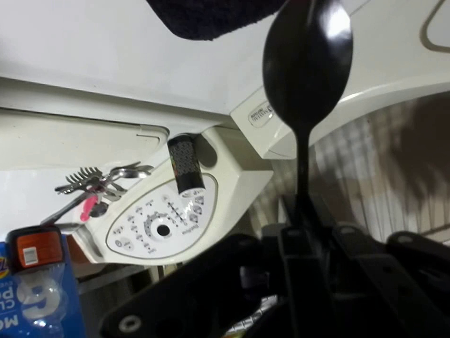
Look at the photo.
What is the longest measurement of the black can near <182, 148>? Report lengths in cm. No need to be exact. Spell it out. ten centimetres
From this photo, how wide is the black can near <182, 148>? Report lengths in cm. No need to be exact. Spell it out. four centimetres
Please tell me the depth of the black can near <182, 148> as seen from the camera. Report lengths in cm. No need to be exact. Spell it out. fifty-three centimetres
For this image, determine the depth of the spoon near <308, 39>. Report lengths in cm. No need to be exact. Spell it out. fourteen centimetres
